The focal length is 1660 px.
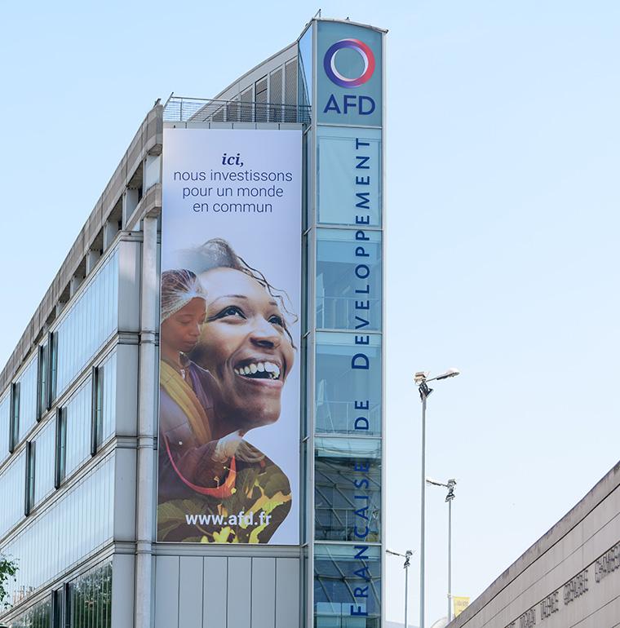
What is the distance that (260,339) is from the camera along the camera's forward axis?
56781 millimetres

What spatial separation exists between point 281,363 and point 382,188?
23.0 feet

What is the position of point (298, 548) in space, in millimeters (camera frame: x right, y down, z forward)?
(-400, 7935, 56062)

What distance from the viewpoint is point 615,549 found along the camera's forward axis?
33594mm

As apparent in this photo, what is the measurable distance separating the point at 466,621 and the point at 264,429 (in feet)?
30.8

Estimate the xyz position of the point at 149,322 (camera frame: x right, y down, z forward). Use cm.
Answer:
(-552, 29, 5703)

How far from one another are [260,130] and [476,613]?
18.6m

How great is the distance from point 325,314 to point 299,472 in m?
5.47

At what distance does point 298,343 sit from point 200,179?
670cm

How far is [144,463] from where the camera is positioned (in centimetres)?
5609

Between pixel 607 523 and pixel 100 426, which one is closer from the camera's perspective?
pixel 607 523

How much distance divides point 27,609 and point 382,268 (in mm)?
28508

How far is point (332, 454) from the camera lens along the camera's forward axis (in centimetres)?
5616

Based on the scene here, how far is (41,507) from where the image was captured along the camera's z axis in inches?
2950

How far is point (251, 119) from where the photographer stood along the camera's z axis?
2379 inches

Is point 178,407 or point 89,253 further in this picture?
point 89,253

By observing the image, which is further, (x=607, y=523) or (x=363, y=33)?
(x=363, y=33)

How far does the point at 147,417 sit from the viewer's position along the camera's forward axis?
56469 mm

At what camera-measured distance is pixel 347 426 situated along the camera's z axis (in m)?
56.2

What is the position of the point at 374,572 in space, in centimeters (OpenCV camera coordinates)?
(215, 870, 5562)

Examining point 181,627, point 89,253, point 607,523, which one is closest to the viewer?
point 607,523

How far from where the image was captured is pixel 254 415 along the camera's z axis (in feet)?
185

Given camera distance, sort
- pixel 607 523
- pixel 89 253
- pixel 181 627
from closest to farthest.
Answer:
1. pixel 607 523
2. pixel 181 627
3. pixel 89 253
